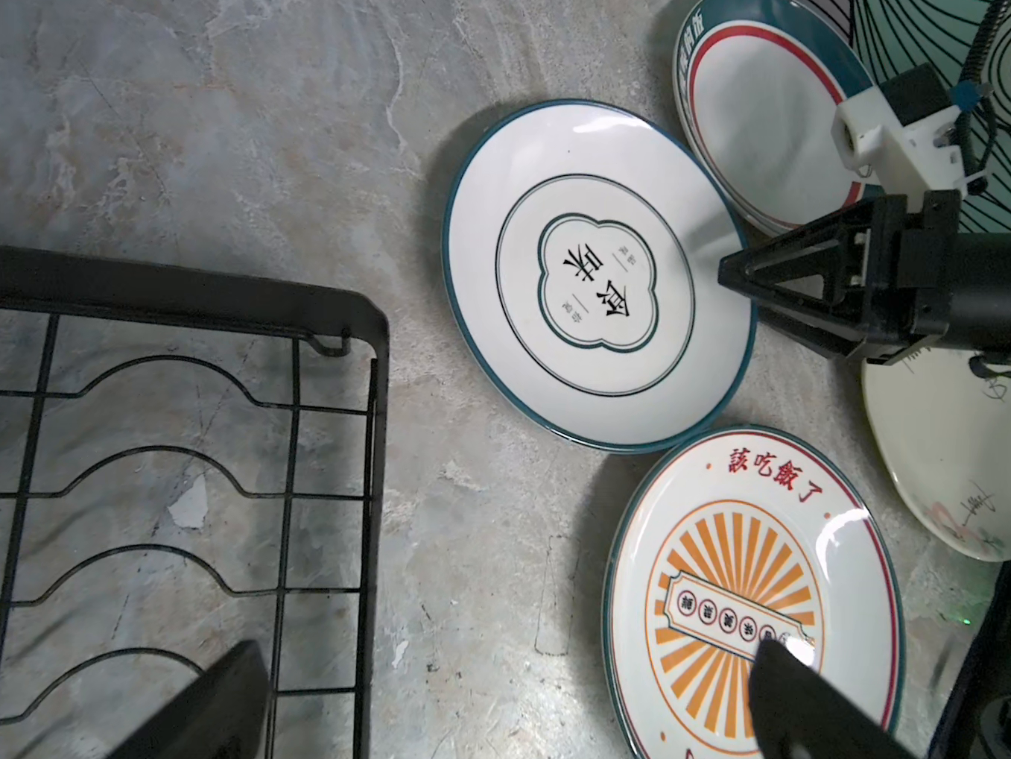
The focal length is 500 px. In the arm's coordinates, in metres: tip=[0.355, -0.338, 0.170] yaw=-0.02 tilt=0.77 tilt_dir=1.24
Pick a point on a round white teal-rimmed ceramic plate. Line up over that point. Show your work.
Round white teal-rimmed ceramic plate: at (764, 68)
Going straight down, the gripper lands at: (414, 567)
Offset right in the image ≈ 0.254 m
Offset up in the image ≈ 0.337 m
Image right, in the arm's axes = (cos(yaw), sin(yaw)) = (cos(-0.02), sin(-0.02)) = (1.000, -0.020)
Image up, in the arm's axes = (-sin(yaw), cos(yaw)) = (0.020, 1.000)
Move = offset right * image right + offset up * image up = 0.254 * (1.000, -0.020) + 0.337 * (0.020, 1.000) = (0.261, 0.332) m
Target = tip + move = (0.355, -0.338) + (0.261, 0.332) = (0.616, -0.006) m
Distance to move = sqrt(0.261^2 + 0.332^2) = 0.422 m
Lined up before moving (within 0.02 m)? 0.422 >= 0.02, so no
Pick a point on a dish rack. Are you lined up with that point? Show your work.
Dish rack: at (38, 512)
Going straight down, the gripper lands at: (414, 567)
Offset right in the image ≈ -0.150 m
Offset up in the image ≈ 0.024 m
Image right, in the arm's axes = (cos(yaw), sin(yaw)) = (cos(-0.02), sin(-0.02)) = (1.000, -0.020)
Image up, in the arm's axes = (-sin(yaw), cos(yaw)) = (0.020, 1.000)
Move = offset right * image right + offset up * image up = -0.150 * (1.000, -0.020) + 0.024 * (0.020, 1.000) = (-0.150, 0.027) m
Target = tip + move = (0.355, -0.338) + (-0.150, 0.027) = (0.205, -0.311) m
Distance to move = sqrt((-0.150)^2 + 0.027^2) = 0.152 m
Lined up (within 0.02 m)? 0.152 >= 0.02, so no
